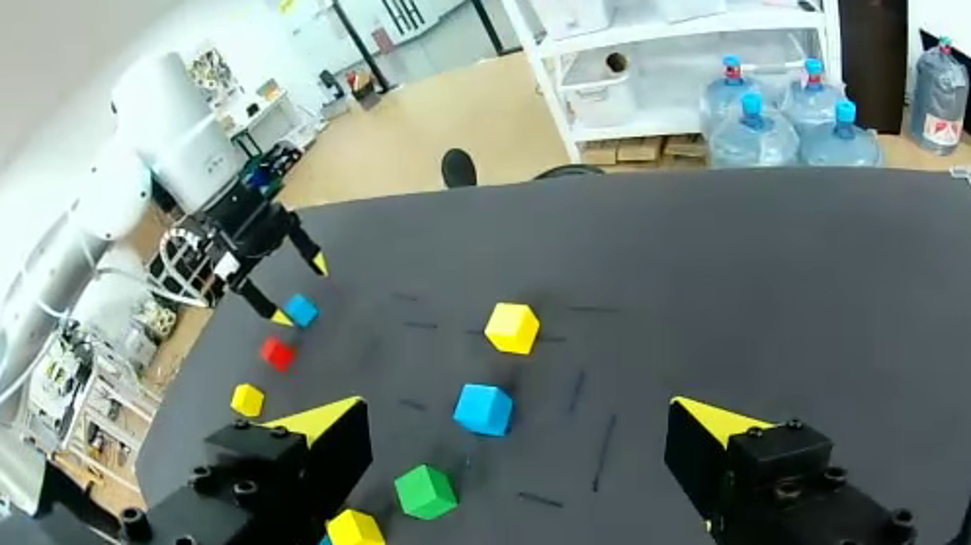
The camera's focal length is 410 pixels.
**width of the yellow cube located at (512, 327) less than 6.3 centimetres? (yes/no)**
Yes.

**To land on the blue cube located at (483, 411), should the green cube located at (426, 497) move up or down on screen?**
up

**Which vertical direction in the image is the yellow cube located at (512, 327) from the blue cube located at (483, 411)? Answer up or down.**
up

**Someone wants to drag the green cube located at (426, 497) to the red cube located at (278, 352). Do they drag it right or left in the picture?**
left

